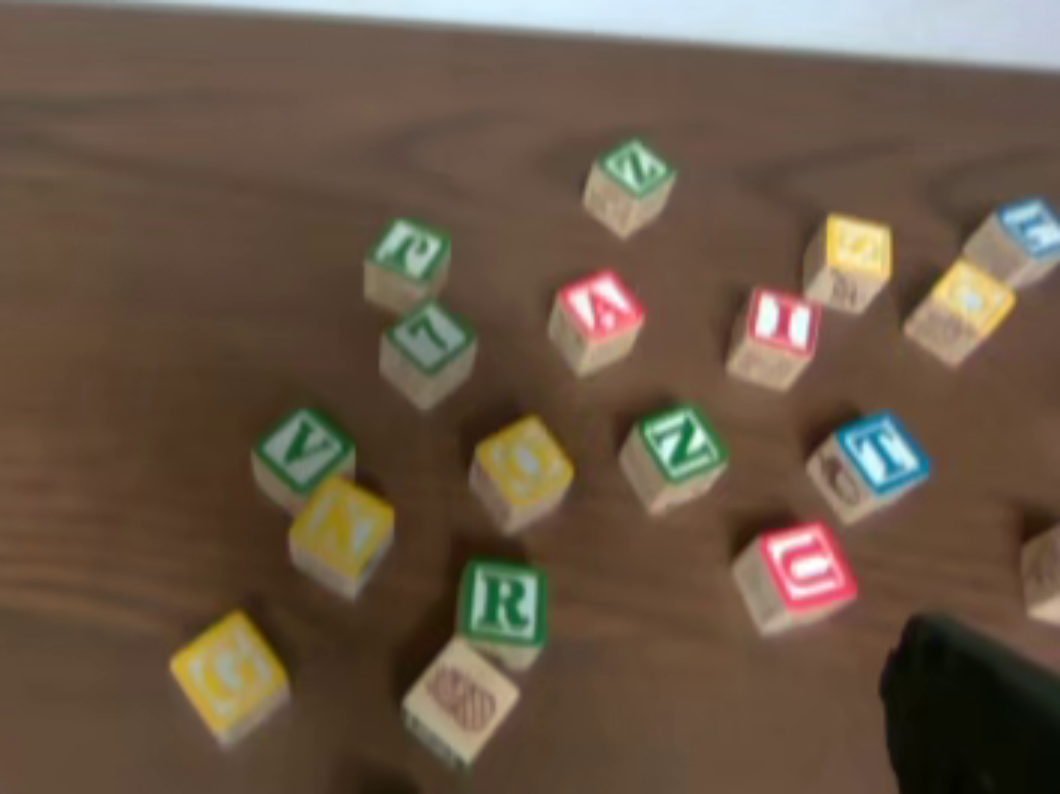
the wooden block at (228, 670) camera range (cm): 33
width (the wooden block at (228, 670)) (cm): 3
